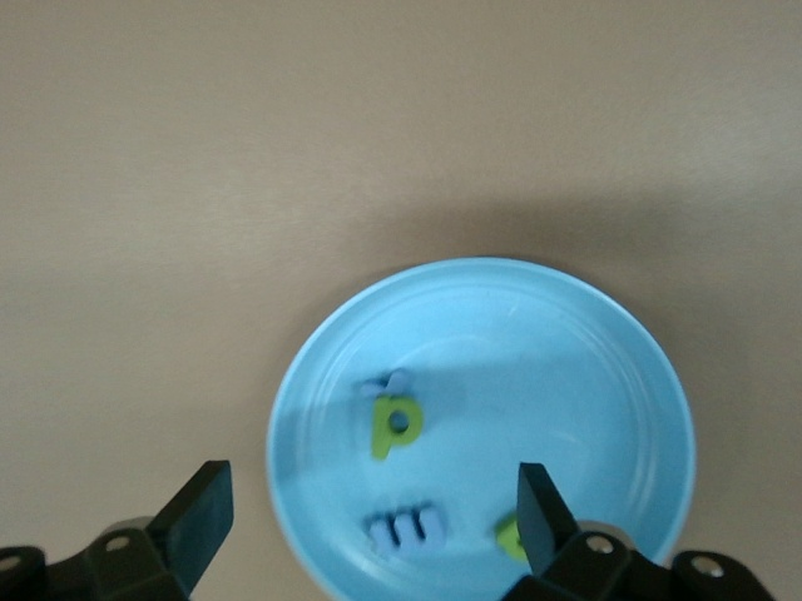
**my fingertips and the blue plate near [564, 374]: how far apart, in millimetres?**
121 millimetres

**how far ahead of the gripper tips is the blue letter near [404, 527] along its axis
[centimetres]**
8.4 centimetres

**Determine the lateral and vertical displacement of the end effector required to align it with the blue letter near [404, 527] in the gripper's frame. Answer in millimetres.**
10 millimetres to the right, 62 millimetres down

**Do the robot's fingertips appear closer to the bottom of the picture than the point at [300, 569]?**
no

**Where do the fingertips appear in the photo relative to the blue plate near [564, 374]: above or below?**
below

